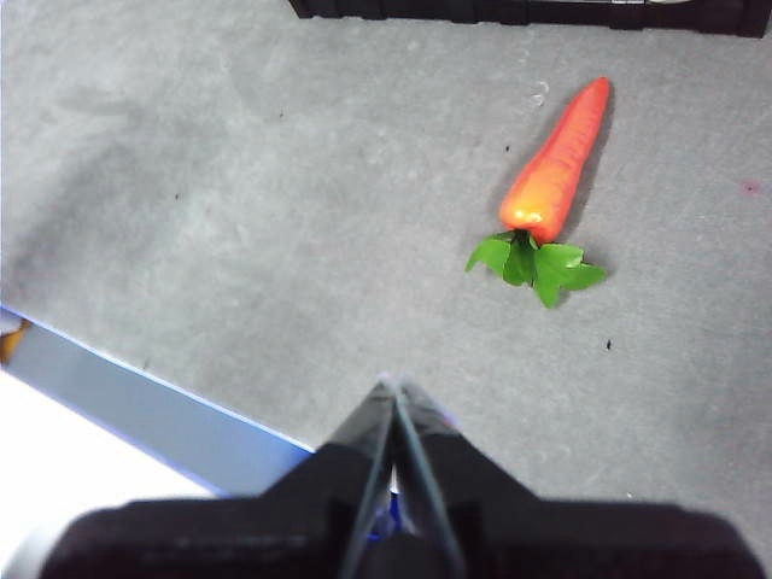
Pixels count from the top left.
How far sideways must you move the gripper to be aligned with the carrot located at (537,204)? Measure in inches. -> 3.7 inches right
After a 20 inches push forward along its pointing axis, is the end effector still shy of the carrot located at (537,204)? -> No
